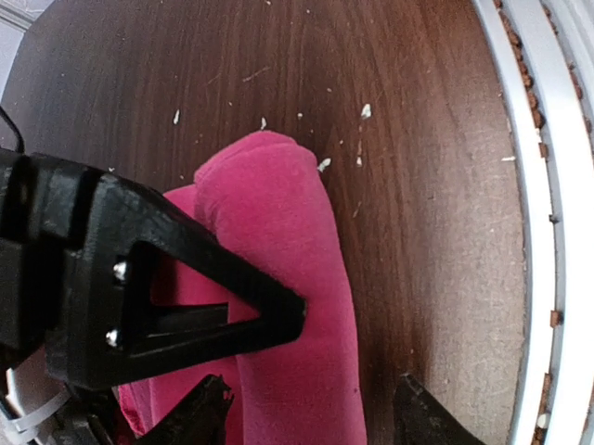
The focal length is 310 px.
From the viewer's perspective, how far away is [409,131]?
13.0cm

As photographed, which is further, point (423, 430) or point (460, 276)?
point (460, 276)

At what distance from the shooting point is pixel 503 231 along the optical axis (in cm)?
11.4

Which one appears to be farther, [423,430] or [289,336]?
[289,336]

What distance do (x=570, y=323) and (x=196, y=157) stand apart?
0.685 ft

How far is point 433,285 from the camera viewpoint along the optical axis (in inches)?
4.85

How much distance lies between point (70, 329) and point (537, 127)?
0.628ft

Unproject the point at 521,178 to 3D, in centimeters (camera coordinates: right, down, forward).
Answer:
(9.4, -2.3, 11.3)

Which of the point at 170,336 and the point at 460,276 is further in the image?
the point at 460,276

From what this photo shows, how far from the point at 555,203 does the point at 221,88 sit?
0.184 meters

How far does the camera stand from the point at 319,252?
111mm

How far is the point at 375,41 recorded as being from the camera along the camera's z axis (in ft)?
0.450

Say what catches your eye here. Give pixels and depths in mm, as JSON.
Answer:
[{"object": "hot-pink towel", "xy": [287, 278], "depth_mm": 106}]

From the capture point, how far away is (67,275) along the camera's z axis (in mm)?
67

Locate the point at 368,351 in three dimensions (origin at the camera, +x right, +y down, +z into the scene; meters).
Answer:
(0.029, 0.053, 0.130)

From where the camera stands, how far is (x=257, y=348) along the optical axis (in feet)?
0.329

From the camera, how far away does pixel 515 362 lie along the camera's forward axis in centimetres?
10.8

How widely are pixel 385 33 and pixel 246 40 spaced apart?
83 mm
